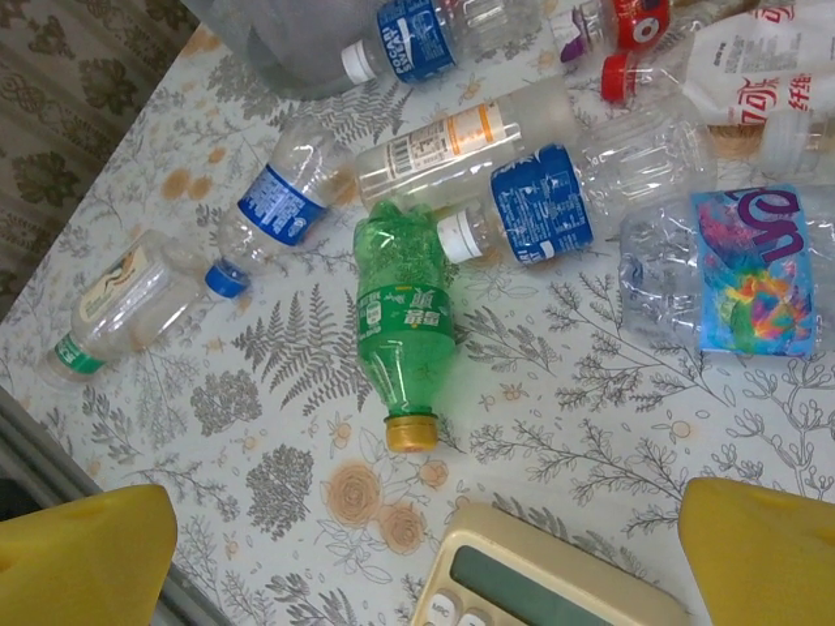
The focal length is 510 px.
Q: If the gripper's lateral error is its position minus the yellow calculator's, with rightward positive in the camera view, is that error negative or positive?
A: negative
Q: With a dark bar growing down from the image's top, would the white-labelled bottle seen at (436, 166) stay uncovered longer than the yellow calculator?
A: no
